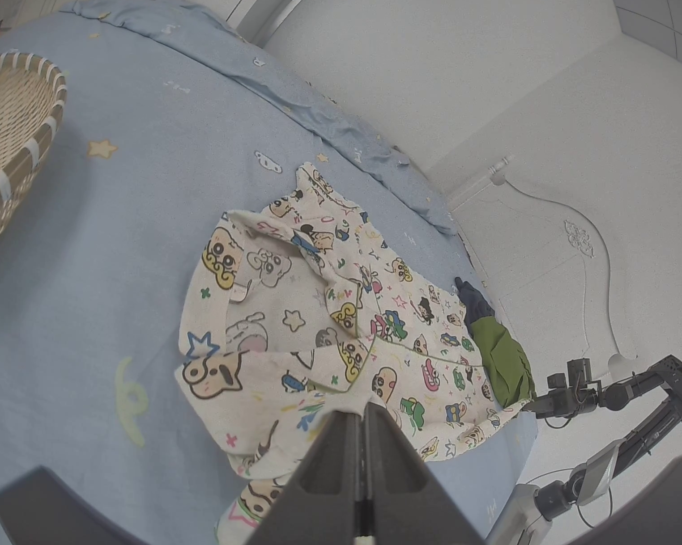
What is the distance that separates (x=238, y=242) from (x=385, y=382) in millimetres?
216

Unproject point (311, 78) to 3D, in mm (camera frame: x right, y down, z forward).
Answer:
(-212, -1237, 1232)

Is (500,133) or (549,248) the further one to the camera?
(500,133)

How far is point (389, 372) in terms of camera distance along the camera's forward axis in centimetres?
25.9

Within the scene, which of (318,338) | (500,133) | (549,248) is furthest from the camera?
(500,133)

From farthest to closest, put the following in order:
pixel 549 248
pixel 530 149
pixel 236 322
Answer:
pixel 530 149
pixel 549 248
pixel 236 322

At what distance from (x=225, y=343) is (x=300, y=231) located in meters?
0.179

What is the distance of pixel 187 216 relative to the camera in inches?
7.98

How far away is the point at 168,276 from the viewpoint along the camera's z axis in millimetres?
163

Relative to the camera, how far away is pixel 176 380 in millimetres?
132

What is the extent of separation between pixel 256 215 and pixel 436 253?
65.9cm

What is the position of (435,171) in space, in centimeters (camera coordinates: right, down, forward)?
(76.1, -83.9, 174.1)

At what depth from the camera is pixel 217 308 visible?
16.0 cm

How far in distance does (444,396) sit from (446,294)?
32.1 centimetres

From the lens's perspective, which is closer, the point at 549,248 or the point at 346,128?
the point at 346,128

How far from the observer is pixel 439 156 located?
5.669ft

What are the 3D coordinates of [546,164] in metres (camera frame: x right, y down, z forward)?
(1.183, -0.657, 0.983)

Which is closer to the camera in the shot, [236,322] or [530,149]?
[236,322]

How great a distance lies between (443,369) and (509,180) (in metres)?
1.372

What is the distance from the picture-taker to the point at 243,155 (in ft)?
1.031

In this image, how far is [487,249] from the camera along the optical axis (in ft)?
3.754

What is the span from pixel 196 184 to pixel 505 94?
2.120m

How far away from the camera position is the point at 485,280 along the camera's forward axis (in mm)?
1098
